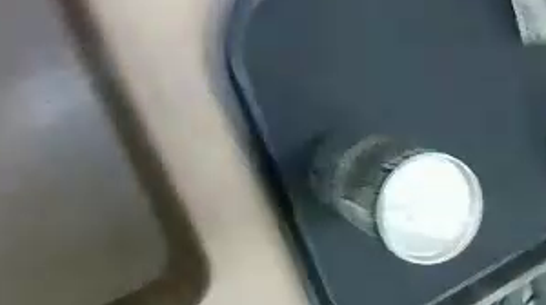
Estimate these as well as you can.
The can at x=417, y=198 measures 45 mm across.
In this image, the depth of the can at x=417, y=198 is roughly 293 mm.
